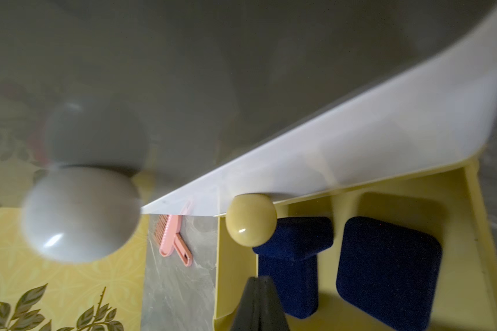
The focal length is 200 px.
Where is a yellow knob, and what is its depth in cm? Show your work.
Location: (251, 217)
Edge pixels: (225, 220), (276, 220)
Span in pixels = 276 - 225 = 51 px
Real span ≈ 2.9 cm
Depth = focal length × real span / span in pixels = 200 × 2.9 / 51 = 11.4 cm
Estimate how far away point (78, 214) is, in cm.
5.4
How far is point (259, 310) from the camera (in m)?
0.08
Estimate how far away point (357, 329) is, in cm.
15.8
